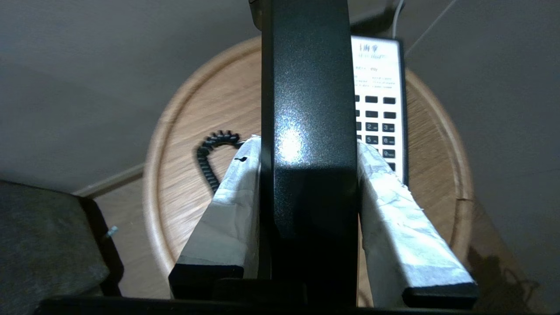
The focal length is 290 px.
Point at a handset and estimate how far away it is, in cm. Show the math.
Location: (309, 131)
Edges: (261, 155), (356, 150)
Span in the image = √((356 - 261)² + (155 - 150)²) = 95 px
Real span ≈ 3.2 cm
Distance = focal length · real span / span in the image = 290 · 3.2 / 95 = 9.8 cm
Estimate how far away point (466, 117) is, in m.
0.896
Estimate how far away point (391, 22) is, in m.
0.709
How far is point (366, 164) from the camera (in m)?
0.093
